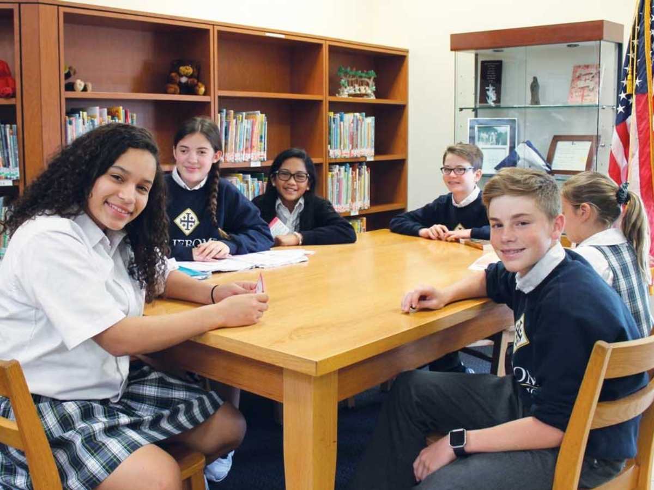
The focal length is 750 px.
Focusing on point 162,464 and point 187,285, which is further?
point 187,285

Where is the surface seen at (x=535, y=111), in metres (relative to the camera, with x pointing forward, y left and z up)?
(4.32, -1.20, 0.77)

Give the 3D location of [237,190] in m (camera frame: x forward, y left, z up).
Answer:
(3.02, 0.36, 0.22)

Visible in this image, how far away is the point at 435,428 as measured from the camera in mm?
1828

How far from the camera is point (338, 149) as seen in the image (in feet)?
15.5

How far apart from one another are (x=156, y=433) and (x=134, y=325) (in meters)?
0.26

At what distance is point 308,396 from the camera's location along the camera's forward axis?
1.50 meters

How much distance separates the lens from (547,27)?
411cm

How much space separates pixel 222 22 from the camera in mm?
4047

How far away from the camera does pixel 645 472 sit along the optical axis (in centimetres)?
169

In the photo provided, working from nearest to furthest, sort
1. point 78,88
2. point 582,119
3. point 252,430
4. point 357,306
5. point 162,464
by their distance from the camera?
point 162,464, point 357,306, point 252,430, point 78,88, point 582,119

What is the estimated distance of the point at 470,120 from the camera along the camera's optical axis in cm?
458

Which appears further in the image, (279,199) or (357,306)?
(279,199)

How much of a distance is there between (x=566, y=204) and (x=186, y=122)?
5.07 ft

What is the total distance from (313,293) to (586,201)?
0.83 metres

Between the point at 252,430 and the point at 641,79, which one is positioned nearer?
the point at 252,430

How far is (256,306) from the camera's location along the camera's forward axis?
1758mm

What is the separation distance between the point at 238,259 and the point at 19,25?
149cm

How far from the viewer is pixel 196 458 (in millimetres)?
1713

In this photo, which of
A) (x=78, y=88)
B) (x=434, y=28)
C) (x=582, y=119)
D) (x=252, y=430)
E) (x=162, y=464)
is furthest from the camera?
(x=434, y=28)

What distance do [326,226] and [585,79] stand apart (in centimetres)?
179

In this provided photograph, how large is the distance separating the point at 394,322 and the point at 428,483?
1.27 ft

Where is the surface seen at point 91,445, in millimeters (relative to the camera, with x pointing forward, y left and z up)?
(1553, 488, -415)
